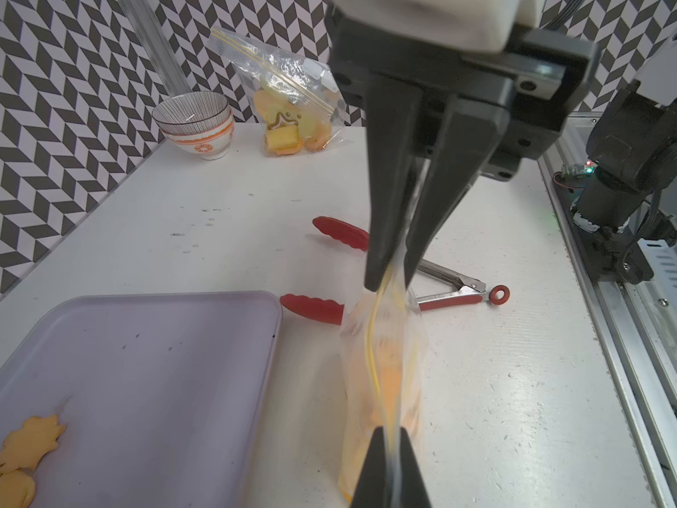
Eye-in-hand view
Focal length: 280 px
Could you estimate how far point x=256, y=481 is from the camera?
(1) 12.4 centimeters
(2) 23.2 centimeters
2
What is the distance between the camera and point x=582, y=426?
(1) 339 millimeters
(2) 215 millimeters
2
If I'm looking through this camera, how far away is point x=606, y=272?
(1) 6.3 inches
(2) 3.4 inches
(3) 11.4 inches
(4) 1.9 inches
3
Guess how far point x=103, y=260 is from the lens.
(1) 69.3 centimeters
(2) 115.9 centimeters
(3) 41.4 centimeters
3
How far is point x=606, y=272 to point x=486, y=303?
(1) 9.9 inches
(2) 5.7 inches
2
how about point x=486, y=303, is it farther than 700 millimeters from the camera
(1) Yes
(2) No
2
